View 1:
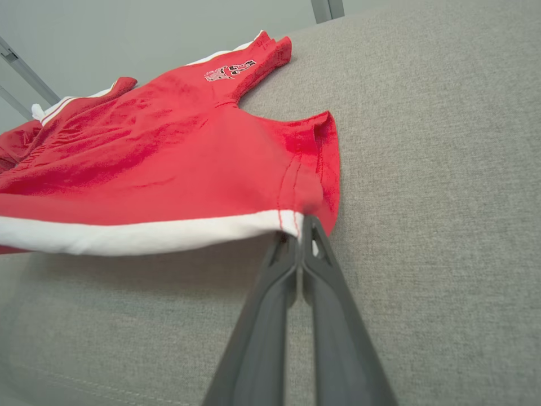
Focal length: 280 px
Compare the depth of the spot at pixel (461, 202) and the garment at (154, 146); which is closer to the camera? spot at pixel (461, 202)
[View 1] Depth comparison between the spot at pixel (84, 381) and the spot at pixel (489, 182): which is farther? spot at pixel (84, 381)
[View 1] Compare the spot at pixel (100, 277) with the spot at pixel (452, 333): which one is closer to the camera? spot at pixel (452, 333)
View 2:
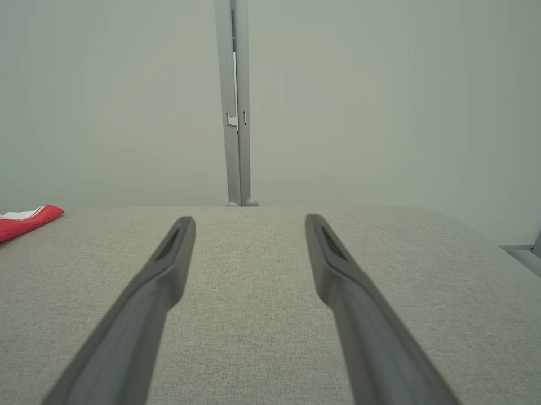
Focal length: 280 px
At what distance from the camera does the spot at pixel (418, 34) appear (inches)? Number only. 26.1
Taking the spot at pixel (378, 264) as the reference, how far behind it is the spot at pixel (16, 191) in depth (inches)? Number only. 17.1
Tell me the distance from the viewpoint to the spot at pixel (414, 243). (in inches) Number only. 16.1
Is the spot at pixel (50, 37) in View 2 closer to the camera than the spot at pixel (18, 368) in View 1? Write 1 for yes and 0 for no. 0
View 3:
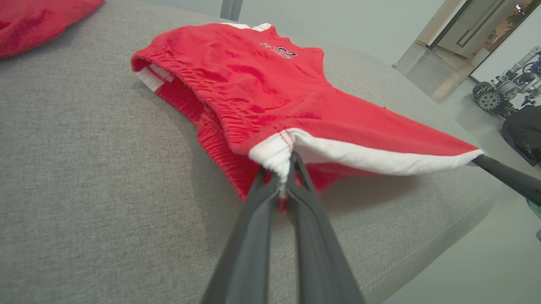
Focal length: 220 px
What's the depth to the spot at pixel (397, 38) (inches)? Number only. 39.6
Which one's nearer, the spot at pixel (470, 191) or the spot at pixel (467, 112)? spot at pixel (470, 191)
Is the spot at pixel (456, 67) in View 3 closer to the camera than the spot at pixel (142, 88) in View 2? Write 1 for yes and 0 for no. 0
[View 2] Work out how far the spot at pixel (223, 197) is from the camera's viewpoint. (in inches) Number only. 31.8
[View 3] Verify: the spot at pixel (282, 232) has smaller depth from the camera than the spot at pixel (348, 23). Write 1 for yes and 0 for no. 1
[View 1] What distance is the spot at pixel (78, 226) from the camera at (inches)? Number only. 6.1
